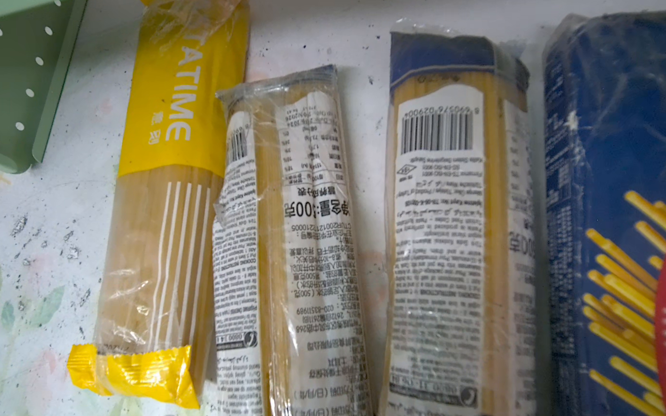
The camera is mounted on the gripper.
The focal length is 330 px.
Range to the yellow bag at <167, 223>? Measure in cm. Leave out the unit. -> 18.2
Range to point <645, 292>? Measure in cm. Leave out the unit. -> 11.3
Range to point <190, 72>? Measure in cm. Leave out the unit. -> 22.2
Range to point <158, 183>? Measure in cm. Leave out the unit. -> 19.4
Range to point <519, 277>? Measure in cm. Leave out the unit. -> 13.3
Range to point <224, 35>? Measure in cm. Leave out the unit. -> 23.9
